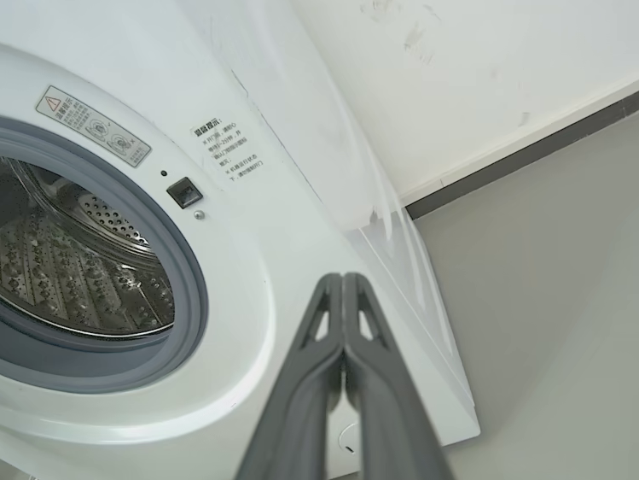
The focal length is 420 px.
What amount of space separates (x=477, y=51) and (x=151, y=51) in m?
0.73

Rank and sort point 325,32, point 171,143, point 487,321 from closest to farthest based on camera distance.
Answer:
point 171,143, point 487,321, point 325,32

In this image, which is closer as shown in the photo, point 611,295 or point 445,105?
point 611,295

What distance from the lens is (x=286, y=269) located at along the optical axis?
37.8 cm

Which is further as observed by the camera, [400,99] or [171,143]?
[400,99]

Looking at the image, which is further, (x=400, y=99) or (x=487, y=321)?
(x=400, y=99)

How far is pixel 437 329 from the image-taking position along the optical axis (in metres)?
0.58

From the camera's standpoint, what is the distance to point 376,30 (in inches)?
32.52

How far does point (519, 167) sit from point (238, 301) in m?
0.78

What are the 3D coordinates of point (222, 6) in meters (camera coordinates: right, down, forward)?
(-0.076, -0.181, 0.337)

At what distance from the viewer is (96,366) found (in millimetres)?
526

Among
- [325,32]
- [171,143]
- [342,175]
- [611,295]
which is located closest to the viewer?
[171,143]

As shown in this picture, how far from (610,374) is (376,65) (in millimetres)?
680

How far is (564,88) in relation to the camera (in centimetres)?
84.7

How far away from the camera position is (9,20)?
276mm

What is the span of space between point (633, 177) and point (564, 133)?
193 mm

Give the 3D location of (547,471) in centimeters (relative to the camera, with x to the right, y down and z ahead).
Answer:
(27.2, 27.7, 47.2)

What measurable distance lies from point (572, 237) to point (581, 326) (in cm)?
19.5

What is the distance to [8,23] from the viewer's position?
0.28 metres

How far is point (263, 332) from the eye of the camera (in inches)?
17.42

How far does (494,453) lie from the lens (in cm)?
52.4

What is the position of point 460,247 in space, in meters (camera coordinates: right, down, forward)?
(0.295, 0.015, 0.874)

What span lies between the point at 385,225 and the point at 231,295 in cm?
25.8
